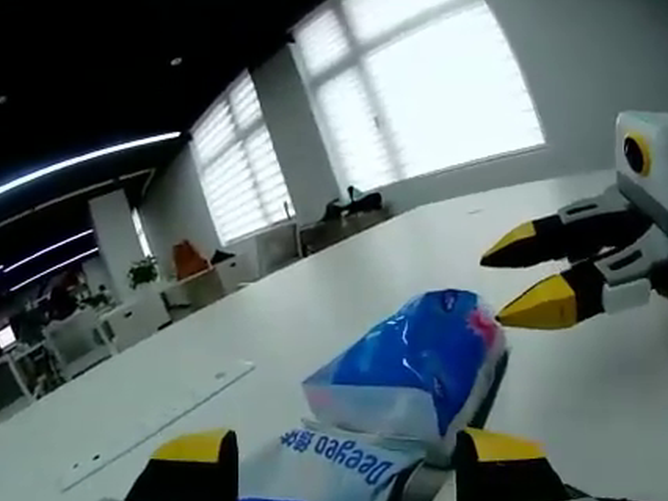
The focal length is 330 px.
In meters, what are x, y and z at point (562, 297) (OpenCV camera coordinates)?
(0.127, 0.024, 0.152)

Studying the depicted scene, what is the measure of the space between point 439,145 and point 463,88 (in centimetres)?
45.6

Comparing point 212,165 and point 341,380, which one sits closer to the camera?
point 341,380

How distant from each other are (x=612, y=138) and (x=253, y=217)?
354.9 centimetres

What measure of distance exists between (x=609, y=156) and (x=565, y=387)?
2.021 m

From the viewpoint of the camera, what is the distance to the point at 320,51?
2614 mm

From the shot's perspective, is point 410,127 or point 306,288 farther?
point 410,127

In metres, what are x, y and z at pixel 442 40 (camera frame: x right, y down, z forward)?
(0.739, -1.518, 1.926)

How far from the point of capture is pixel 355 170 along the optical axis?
2.734 metres

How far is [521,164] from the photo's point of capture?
71.54 inches

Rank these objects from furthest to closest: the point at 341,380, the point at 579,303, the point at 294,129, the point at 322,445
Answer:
the point at 294,129 → the point at 341,380 → the point at 322,445 → the point at 579,303

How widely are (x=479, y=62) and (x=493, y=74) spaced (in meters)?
0.134

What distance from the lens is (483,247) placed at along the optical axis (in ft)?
1.865

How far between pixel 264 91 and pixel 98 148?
2.203 m

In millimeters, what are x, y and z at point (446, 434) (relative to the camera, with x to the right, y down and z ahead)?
(60, 98, 151)

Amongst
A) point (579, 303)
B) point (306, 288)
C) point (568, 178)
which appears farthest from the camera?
point (568, 178)

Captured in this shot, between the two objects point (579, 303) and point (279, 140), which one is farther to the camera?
point (279, 140)

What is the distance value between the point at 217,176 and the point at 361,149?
2.269m

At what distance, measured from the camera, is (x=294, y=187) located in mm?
3185

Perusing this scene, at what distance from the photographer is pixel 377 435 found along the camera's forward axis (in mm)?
168

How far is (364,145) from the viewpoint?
2607mm

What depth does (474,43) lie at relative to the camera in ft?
5.876

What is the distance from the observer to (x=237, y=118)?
3557mm
